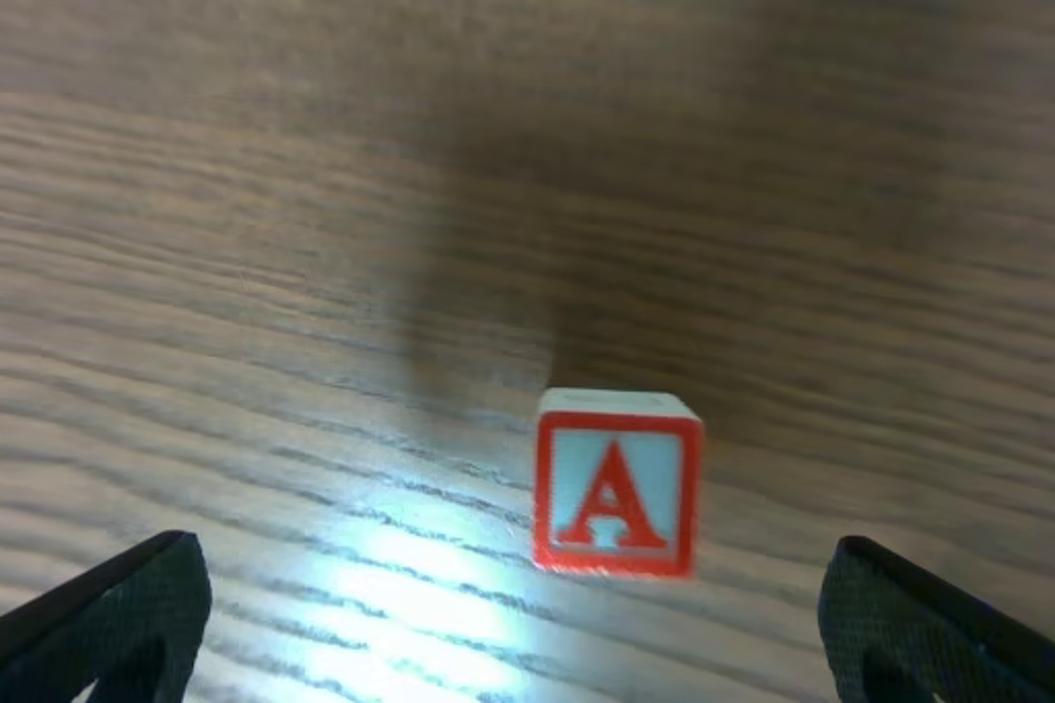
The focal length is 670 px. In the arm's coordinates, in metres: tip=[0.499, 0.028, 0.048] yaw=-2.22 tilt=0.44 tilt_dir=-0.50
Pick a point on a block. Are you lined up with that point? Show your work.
Block: pixel (619, 438)
Where the gripper would land: (521, 476)
Offset right in the image ≈ 0.019 m
Offset up in the image ≈ 0.015 m
Image right, in the arm's axes = (cos(yaw), sin(yaw)) = (cos(-2.22), sin(-2.22)) = (-0.605, -0.797)
Image up, in the arm's axes = (-sin(yaw), cos(yaw)) = (0.797, -0.605)
Move = offset right · image right + offset up · image up = 0.019 · (-0.605, -0.797) + 0.015 · (0.797, -0.605) = (0.000, -0.024) m
New position = tip + move = (0.499, 0.028) + (0.000, -0.024) = (0.499, 0.004) m
Distance to move = √(0.000² + (-0.024)²) = 0.024 m
Lined up (within 0.02 m)? 0.024 ≥ 0.02, so no
